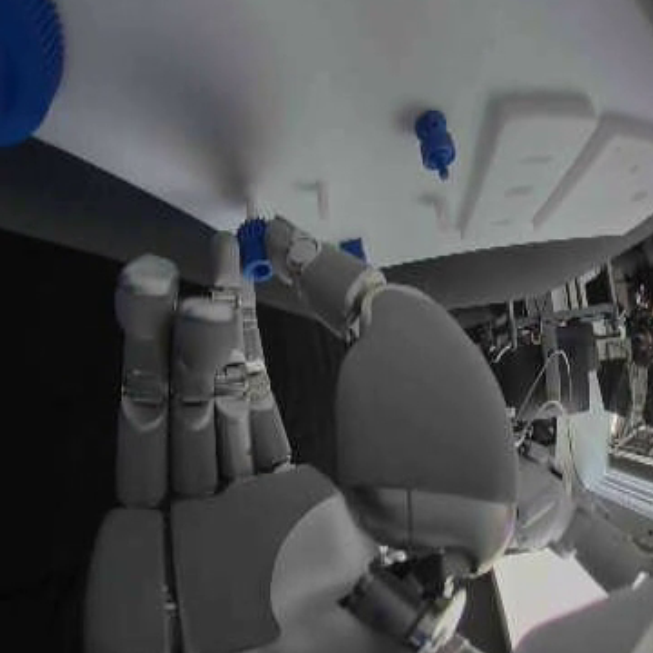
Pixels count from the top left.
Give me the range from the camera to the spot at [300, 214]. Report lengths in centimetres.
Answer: 15.0 centimetres.
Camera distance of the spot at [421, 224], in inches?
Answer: 6.8 inches.
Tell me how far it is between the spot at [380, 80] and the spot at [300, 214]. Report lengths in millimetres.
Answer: 90 millimetres.
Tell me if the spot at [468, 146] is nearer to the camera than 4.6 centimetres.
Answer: Nope.
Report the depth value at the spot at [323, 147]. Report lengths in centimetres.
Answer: 9.9 centimetres.
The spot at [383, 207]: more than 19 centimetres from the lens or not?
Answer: Nope.
